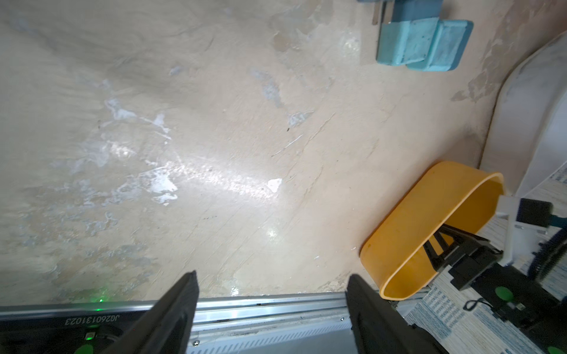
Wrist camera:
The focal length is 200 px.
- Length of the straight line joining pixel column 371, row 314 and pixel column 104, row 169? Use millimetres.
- I get 191 millimetres.
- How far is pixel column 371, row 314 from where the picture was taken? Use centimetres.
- Roughly 7.5 centimetres.
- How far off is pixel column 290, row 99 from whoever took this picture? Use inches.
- Pixel column 290, row 99 sits about 7.0 inches away.
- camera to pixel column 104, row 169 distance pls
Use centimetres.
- Pixel column 104, row 169 sits about 15.1 centimetres away.
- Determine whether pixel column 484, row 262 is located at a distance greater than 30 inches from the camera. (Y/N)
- N.
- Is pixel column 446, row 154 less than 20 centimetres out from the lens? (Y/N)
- N.
